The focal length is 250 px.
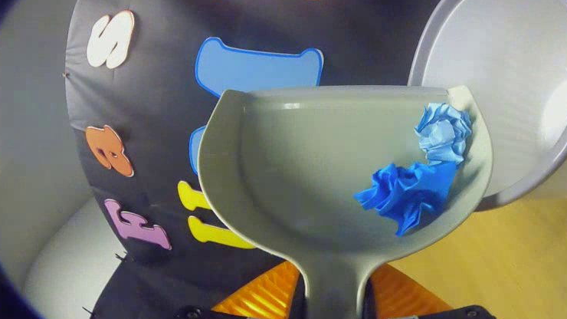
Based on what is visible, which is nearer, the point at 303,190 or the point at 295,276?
the point at 295,276

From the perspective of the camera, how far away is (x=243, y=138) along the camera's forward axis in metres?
0.196

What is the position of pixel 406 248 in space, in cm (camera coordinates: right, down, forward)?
(6.1, 5.1, 10.9)

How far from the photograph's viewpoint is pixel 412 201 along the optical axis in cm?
13.3

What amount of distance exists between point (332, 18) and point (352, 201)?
0.585 metres

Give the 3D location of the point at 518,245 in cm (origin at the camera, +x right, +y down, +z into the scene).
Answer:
(37.9, 16.0, 25.5)

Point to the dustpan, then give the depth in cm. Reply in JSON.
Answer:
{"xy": [302, 160], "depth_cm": 17.6}

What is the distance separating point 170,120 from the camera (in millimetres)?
764

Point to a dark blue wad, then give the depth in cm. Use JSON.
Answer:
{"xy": [410, 192], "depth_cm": 13.4}

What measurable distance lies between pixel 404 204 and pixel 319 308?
0.274 ft

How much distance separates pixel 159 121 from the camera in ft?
2.544

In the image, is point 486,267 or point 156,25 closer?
point 486,267

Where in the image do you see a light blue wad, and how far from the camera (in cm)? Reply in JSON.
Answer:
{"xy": [444, 130], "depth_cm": 14.1}

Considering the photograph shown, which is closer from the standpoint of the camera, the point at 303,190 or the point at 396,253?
the point at 396,253

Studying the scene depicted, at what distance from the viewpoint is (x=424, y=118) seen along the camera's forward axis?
0.156 metres

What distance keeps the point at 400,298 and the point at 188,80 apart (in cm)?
77.3

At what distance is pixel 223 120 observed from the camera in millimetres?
192

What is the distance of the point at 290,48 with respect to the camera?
1.966ft

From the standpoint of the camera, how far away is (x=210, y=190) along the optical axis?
0.156 metres

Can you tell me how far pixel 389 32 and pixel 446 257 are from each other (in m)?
0.634
